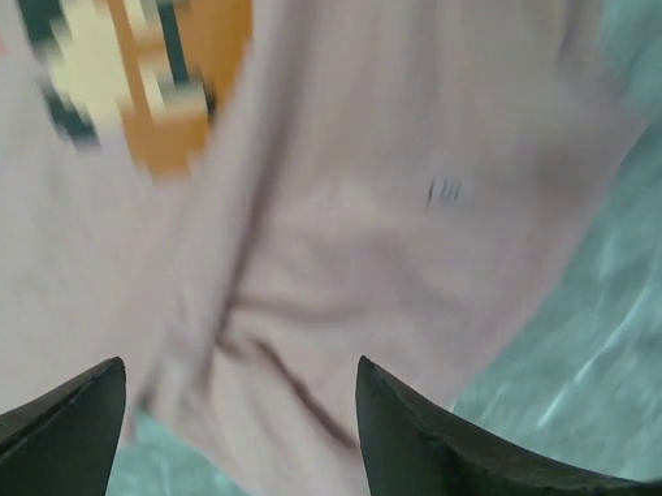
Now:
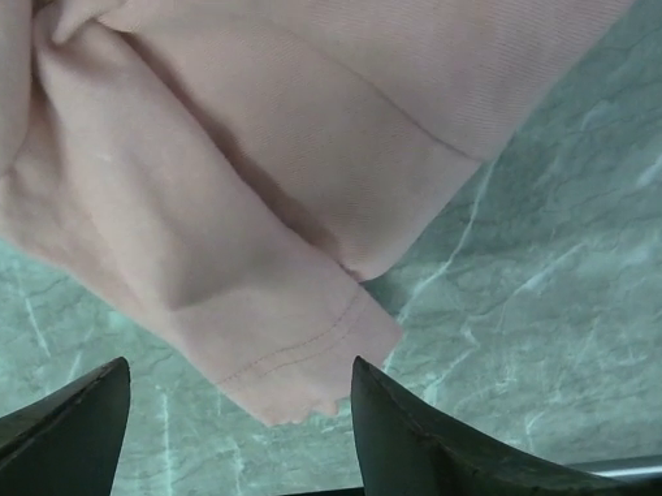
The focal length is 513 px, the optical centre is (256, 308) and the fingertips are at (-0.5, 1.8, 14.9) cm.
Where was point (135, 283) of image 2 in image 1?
[241, 461]
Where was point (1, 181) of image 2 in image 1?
[180, 403]
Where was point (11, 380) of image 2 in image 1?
out of view
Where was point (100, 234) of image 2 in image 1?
[224, 433]
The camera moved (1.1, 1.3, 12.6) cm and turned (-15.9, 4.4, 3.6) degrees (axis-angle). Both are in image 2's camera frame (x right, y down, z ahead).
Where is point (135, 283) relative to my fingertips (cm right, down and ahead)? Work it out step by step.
Match in image 1: (241, 461)
Lens distortion: small
Corrected for the turn = (241, 461) rotated by (15.9, -4.4, -3.6) degrees = (208, 317)
Parallax in x = 208 − 135 = 73 px
Pixels from centre = 208 − 256 = -48 px
Depth = (focal length × move right − pixels from centre × move ahead) / parallax = (513 × 1.1 − (-48) × 12.6) / 73 = (564.3 − (-604.8)) / 73 = 1169.1 / 73 = 16.0 cm
Right of the camera = (x − centre x) × depth / focal length = (135 − 256) × 16.0 / 513 = -3.8 cm
Down from the camera = (y − centre y) × depth / focal length = (283 − 308) × 16.0 / 513 = -0.8 cm
From the fingertips = (right, down, depth) − fingertips = (-3.8, -0.8, 16.0) − (-0.5, 1.8, 14.9) = (-3.3, -2.6, 1.1) cm
Between the fingers? no
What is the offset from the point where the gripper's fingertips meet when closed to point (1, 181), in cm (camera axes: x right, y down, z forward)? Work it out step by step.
Match in image 1: (180, 403)
Lens distortion: small
Corrected for the turn = (180, 403) rotated by (15.9, -4.4, -3.6) degrees = (142, 266)
Parallax in x = 142 − 1 = 141 px
Pixels from centre = 142 − 256 = -114 px
Depth = (focal length × move right − pixels from centre × move ahead) / parallax = (513 × 1.1 − (-114) × 12.6) / 141 = (564.3 − (-1436.4)) / 141 = 2000.7 / 141 = 14.2 cm
Right of the camera = (x − centre x) × depth / focal length = (1 − 256) × 14.2 / 513 = -7.1 cm
Down from the camera = (y − centre y) × depth / focal length = (181 − 308) × 14.2 / 513 = -3.5 cm
From the fingertips = (right, down, depth) − fingertips = (-7.1, -3.5, 14.2) − (-0.5, 1.8, 14.9) = (-6.6, -5.3, -0.7) cm
Between the fingers? no
